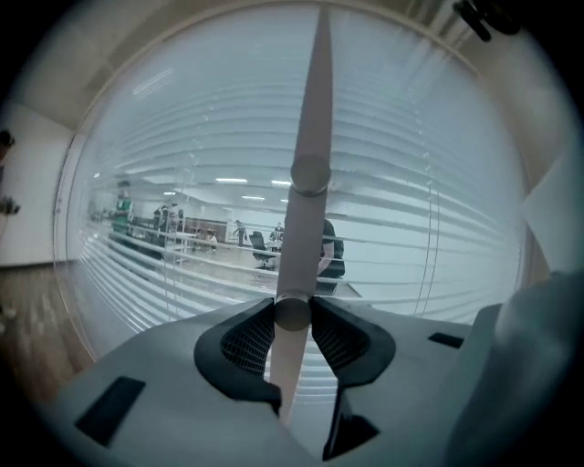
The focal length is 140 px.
> Give an estimate of the distance between pixel x=297, y=279 and pixel x=303, y=278. Answer in meters. Reply in plain English.
Going straight from pixel x=297, y=279 to pixel x=303, y=278 covers 0.006 m.
> What's the depth to pixel x=297, y=279, in meters? Reply in plain English.
Along the camera's viewing axis, pixel x=297, y=279 is 0.116 m out.
> So how far away from us is pixel x=303, y=278 in this picture, in meters? Reply in plain English.
The estimated depth of pixel x=303, y=278 from the camera is 0.115 m.
